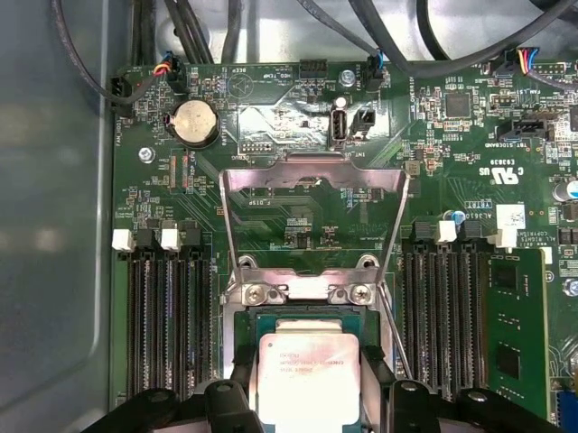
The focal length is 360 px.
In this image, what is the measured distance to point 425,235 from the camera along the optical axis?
148mm

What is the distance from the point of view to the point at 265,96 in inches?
6.67

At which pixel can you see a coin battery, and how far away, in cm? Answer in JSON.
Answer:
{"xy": [194, 123], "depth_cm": 16.3}

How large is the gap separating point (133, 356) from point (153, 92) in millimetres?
123

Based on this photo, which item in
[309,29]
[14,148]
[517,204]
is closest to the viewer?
[14,148]

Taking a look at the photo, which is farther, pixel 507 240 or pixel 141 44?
pixel 141 44

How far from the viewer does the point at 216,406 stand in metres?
0.097

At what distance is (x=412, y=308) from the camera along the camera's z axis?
16.0 cm

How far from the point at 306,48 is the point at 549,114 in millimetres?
120

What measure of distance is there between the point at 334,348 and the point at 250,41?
0.157m

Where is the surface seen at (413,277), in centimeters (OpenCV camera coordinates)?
(5.7, 2.6, 16.1)

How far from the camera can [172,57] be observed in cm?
15.4

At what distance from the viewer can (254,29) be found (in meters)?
0.187

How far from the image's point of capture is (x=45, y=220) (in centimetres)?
12.6

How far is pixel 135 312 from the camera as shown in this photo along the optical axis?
6.35 inches

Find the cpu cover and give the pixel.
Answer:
(312, 170)

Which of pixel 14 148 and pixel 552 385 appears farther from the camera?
pixel 552 385

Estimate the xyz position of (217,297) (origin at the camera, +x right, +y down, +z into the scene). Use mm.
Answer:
(-31, 35, 162)

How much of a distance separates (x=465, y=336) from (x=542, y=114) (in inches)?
4.27
